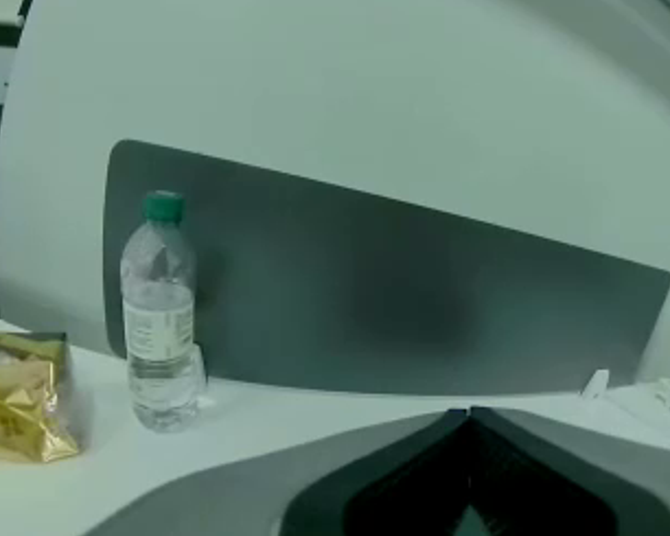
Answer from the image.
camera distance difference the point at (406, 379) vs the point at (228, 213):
6.8 centimeters
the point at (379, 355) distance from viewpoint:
40.5 centimeters
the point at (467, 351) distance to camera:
40.5 centimeters
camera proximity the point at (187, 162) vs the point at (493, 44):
the point at (187, 162)
